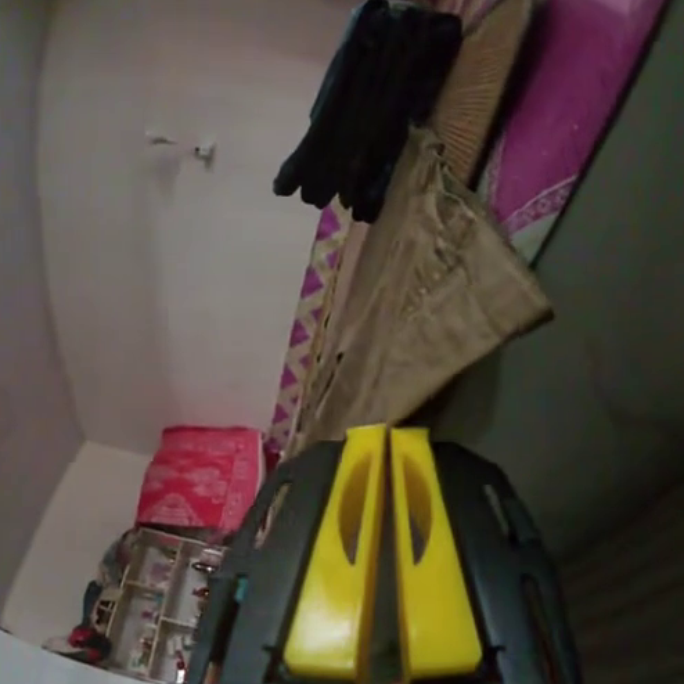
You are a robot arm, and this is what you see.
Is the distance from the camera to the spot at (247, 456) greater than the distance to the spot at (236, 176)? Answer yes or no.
Yes
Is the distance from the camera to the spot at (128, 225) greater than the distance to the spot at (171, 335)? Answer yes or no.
No
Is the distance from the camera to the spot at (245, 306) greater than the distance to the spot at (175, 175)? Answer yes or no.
Yes
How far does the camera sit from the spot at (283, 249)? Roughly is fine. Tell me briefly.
It's 2.8 m away.
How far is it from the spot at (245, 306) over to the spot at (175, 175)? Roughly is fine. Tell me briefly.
I'd say 1.1 m.
